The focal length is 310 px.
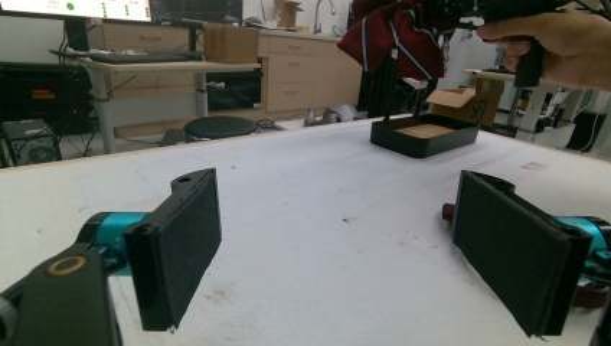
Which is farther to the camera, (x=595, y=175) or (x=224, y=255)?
(x=595, y=175)

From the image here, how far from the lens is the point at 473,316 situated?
182 millimetres

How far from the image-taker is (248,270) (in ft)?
0.667

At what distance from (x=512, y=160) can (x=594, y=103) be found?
10.060 feet

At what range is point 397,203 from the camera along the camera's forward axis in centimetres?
30.7

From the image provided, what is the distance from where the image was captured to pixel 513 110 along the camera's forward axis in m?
3.009

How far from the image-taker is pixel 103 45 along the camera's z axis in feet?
6.642

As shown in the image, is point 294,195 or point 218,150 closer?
point 294,195

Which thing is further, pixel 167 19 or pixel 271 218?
pixel 167 19

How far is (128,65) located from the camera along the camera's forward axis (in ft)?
3.965

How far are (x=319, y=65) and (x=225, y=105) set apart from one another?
3.358ft

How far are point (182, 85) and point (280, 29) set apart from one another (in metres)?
1.294

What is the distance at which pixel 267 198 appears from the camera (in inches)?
11.66

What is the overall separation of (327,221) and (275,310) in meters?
0.105

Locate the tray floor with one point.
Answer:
[425,131]

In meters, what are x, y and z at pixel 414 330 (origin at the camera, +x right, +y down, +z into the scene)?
(0.059, 0.086, 0.169)

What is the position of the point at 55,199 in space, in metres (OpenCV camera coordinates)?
(-0.214, 0.023, 0.265)

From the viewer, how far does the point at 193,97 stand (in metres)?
1.946
